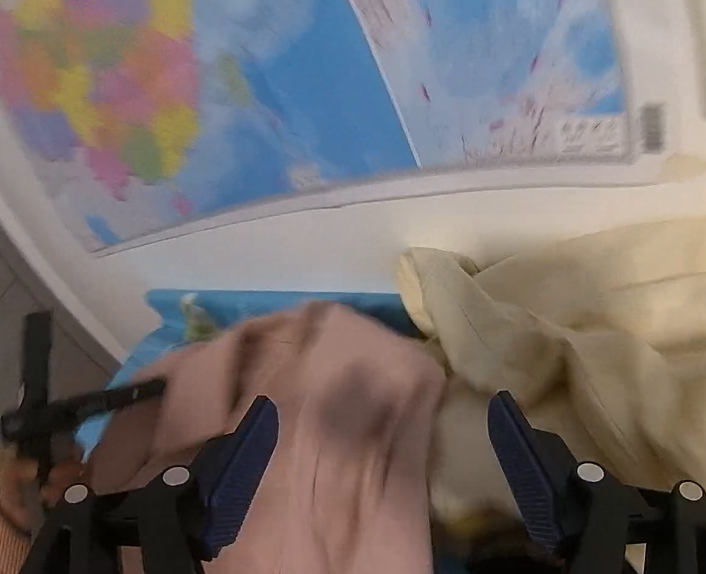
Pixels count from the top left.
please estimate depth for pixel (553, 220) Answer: 21.2 cm
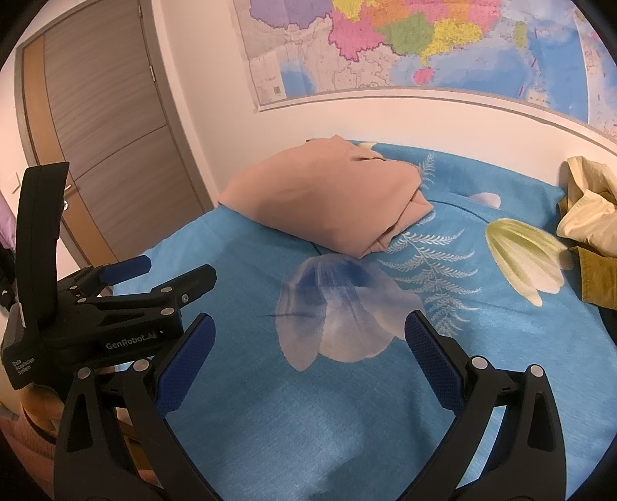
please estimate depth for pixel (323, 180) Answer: 28.0 cm
